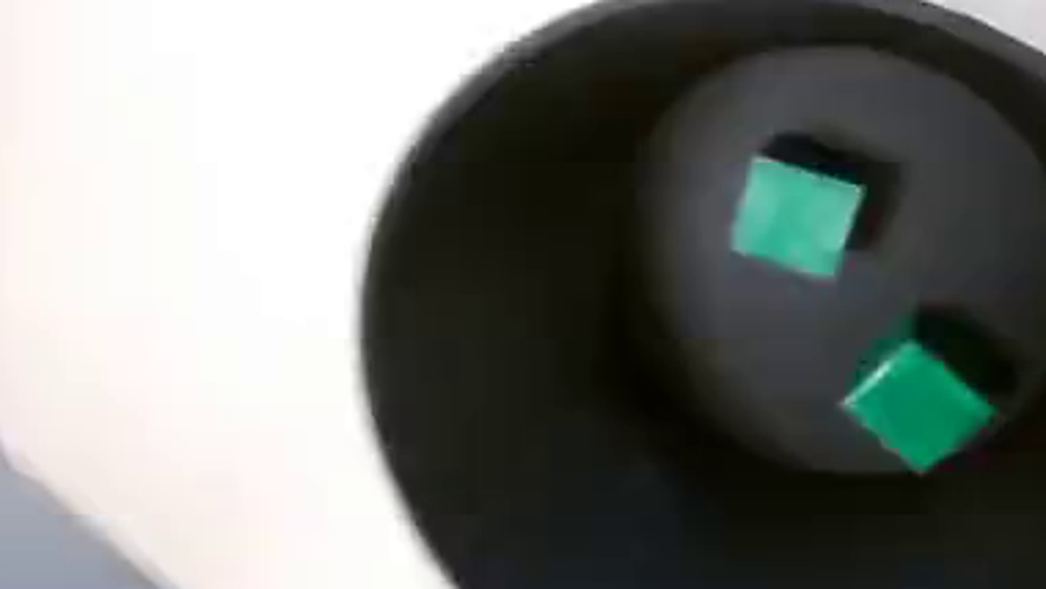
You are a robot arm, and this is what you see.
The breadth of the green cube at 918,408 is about 2 centimeters.
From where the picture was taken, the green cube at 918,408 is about 19 centimeters away.
